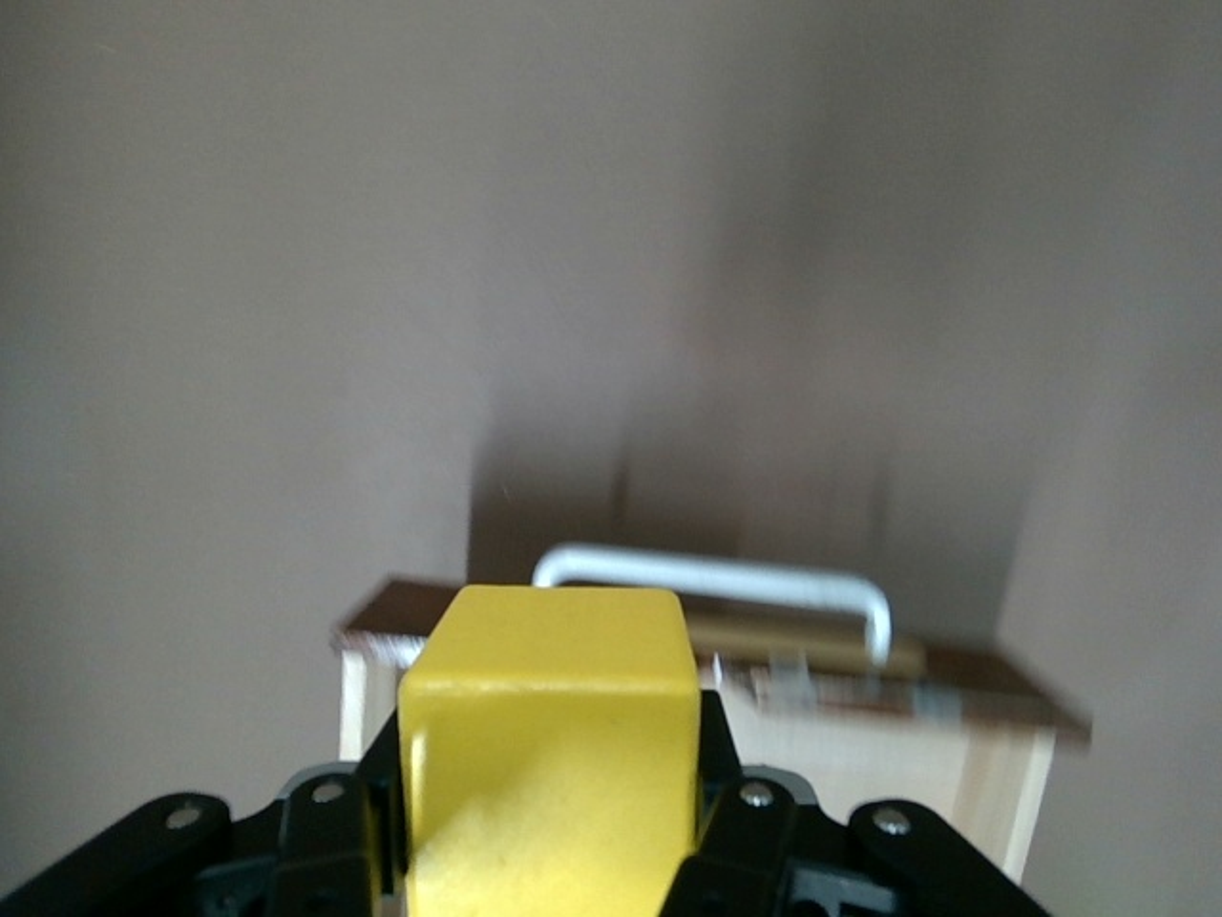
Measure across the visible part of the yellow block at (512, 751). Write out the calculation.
Actual span ≈ 4.9 cm
Opposite edges: (401, 751), (695, 751)
Apparent span = 695 − 401 = 294 px
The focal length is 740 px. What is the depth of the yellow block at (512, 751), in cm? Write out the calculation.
Distance from the camera = focal length × actual span / apparent span = 740 × 4.9 / 294 = 12.3 cm
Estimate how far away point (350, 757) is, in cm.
35.1
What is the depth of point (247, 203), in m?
0.442
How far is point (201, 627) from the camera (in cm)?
51.1
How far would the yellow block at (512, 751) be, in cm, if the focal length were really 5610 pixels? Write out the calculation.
Distance from the camera = focal length × actual span / apparent span = 5610 × 4.9 / 294 = 93.5 cm
